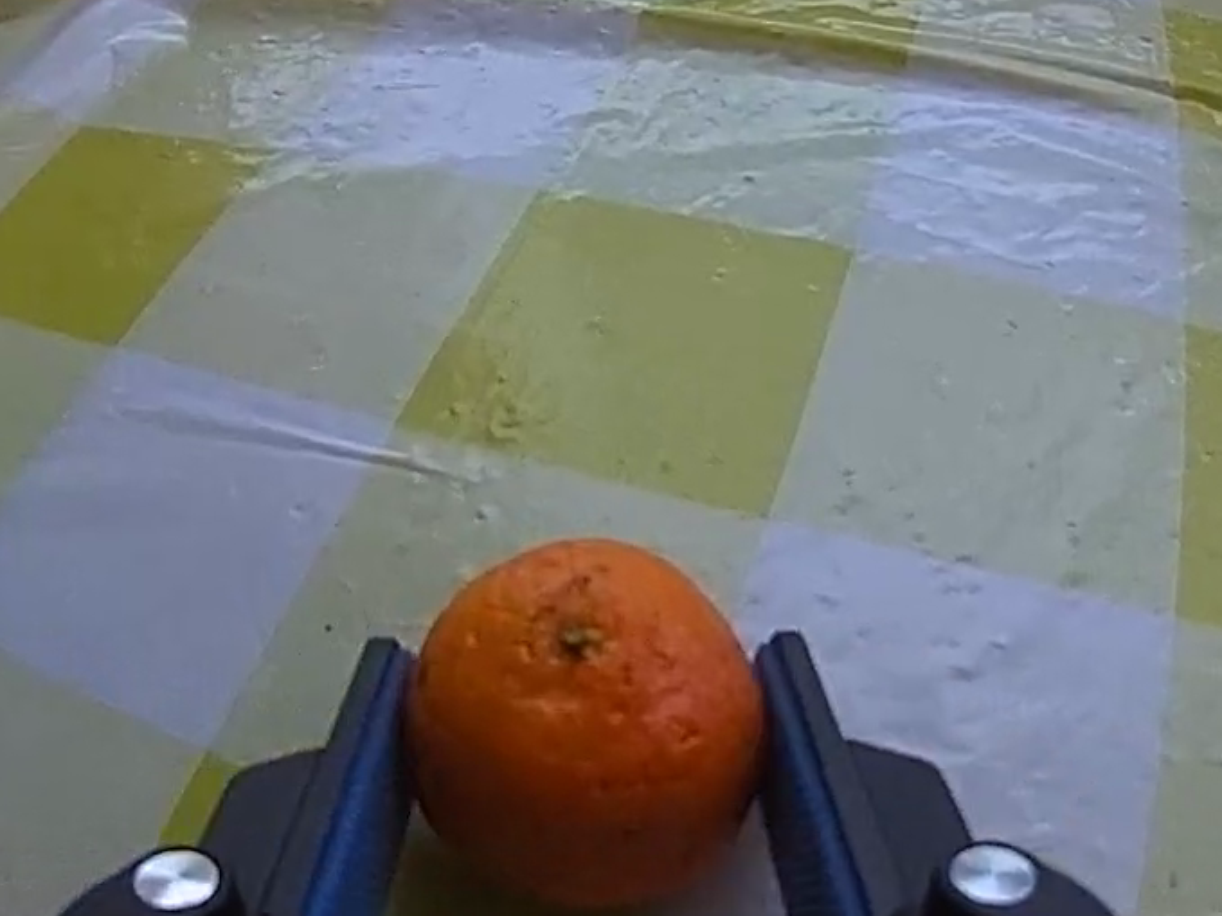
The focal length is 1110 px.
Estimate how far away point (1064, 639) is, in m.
0.130
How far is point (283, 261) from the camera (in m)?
0.190
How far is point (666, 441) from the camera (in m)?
0.157
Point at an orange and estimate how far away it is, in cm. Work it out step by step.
Position in the image: (578, 711)
Edge pixels: (407, 724), (762, 724)
Size in the image = 762 - 407 = 355 px
True size ~ 3.4 cm
Depth = focal length * true size / size in the image = 1110 * 3.4 / 355 = 10.6 cm
